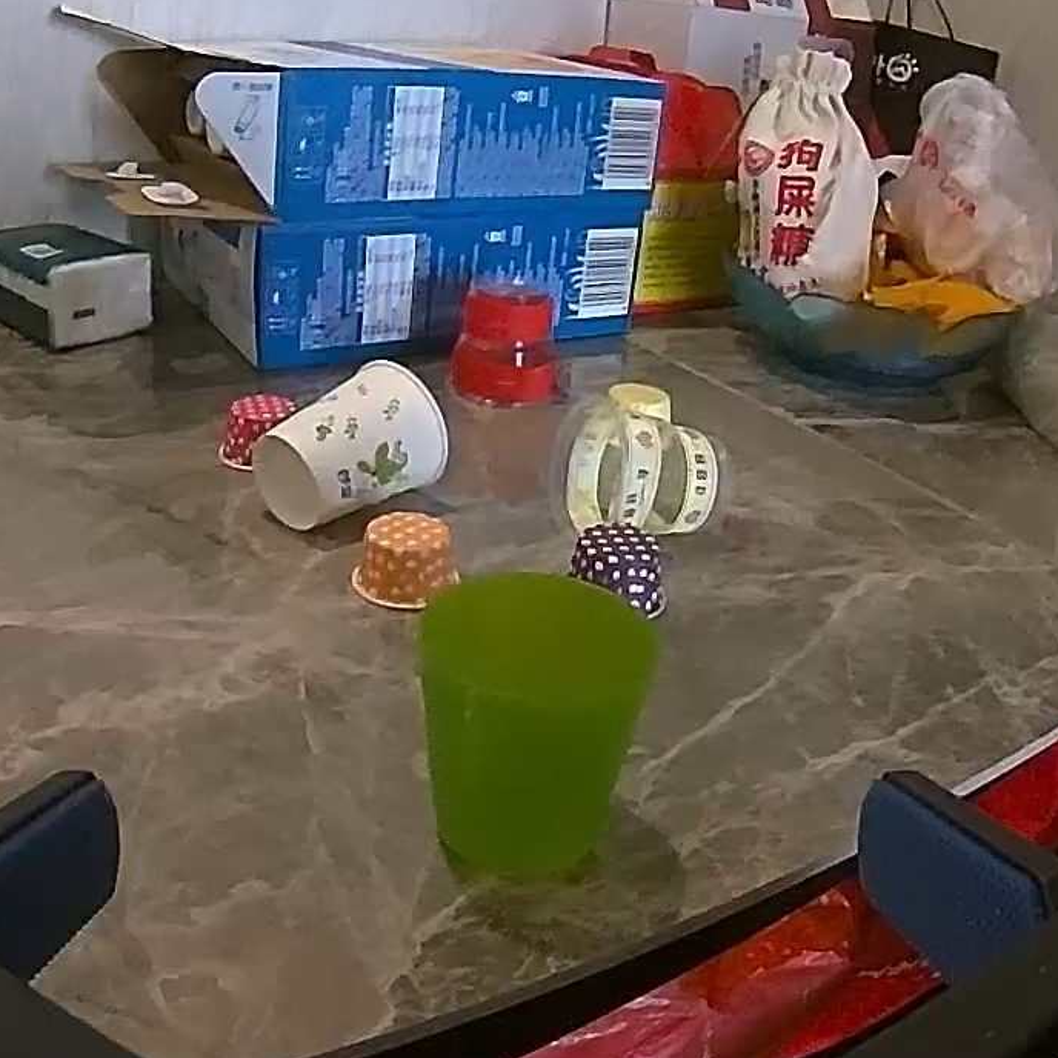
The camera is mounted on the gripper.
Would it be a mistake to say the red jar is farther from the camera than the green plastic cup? No.
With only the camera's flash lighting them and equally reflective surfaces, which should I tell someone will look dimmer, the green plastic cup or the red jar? The red jar.
